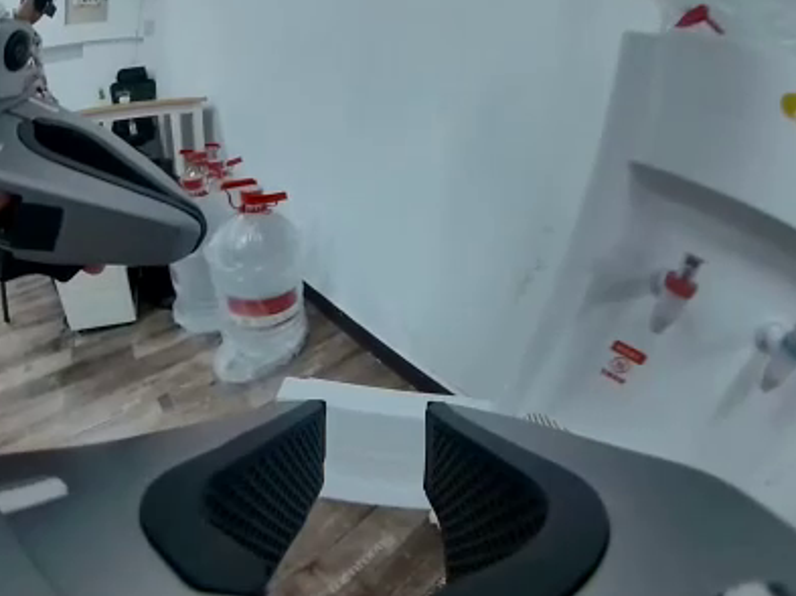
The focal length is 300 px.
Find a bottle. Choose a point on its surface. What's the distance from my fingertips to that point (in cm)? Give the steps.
Where the fingertips would meet: pixel (358, 400), depth ≈ 10.7 cm
Bottle: pixel (256, 254), depth ≈ 71.9 cm
Ahead = object depth - fingertip depth = 71.9 - 10.7 = 61.2 cm
Right of the fingertips ≈ -29.0 cm
Down from the fingertips ≈ -5.7 cm
Total distance = √(ahead² + right² + down²) = √(61.2² + (-29.0)² + (-5.7)²) = 68.0 cm
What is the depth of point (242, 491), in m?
0.064
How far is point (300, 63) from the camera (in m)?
0.831
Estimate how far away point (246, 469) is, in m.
0.067
